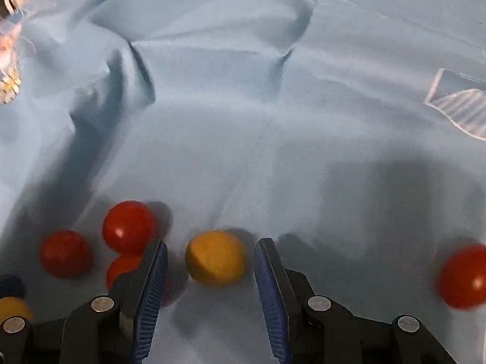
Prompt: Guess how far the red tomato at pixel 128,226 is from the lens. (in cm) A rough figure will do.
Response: approximately 14 cm

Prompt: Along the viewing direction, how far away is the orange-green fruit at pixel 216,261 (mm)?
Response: approximately 120 mm

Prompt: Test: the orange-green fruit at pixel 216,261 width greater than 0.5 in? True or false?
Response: true

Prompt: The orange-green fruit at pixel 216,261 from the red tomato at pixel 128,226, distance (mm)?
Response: approximately 46 mm

